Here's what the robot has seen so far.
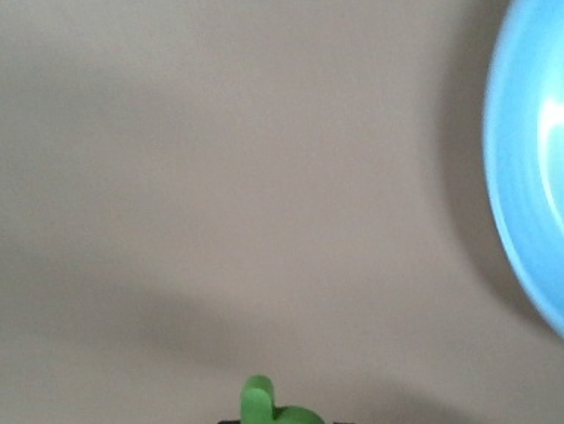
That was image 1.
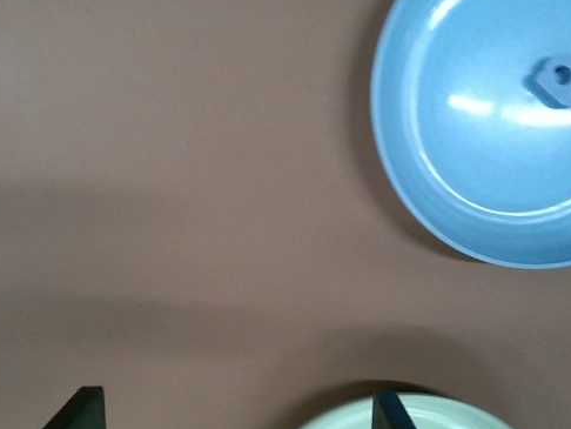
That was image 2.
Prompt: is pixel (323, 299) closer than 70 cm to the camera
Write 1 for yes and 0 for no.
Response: 1

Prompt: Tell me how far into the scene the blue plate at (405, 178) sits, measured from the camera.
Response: Estimated at 26.0 cm.

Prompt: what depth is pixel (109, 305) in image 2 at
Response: Somewhere near 27.8 cm.

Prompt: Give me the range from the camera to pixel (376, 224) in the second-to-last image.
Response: 22.2 cm from the camera.

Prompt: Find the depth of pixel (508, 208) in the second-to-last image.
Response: The depth is 19.8 cm.

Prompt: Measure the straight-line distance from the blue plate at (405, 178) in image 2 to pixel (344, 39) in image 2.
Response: I'd say 8.5 cm.

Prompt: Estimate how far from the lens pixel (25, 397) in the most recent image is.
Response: Maybe 28.4 cm.

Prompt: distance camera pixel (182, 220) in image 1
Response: It's 22.4 cm away.

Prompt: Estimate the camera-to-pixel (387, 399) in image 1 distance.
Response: Estimated at 23.4 cm.

